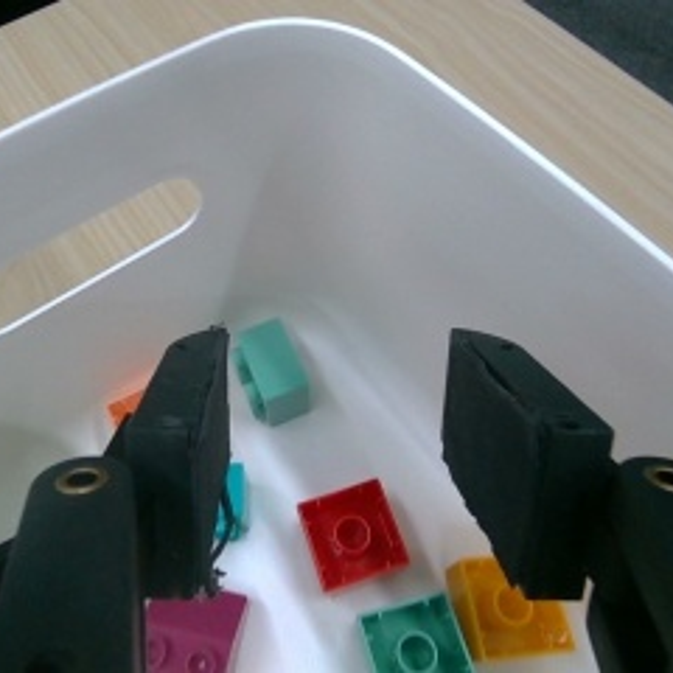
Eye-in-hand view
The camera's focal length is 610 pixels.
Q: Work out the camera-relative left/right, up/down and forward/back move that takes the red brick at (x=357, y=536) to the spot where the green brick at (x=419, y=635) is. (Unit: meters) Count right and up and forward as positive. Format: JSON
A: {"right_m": 0.017, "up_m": -0.024, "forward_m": -0.024}
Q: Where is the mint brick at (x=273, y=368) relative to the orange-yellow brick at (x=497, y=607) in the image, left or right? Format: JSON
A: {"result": "left"}
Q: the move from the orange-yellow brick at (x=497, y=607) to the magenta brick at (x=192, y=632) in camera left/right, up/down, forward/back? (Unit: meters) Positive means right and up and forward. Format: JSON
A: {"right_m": -0.100, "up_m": -0.005, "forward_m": -0.006}
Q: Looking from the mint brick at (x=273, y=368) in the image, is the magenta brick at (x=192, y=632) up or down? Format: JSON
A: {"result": "down"}
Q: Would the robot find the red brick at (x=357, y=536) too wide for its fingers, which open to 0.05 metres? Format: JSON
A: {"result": false}
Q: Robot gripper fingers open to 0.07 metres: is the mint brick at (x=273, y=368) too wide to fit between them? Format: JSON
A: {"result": false}
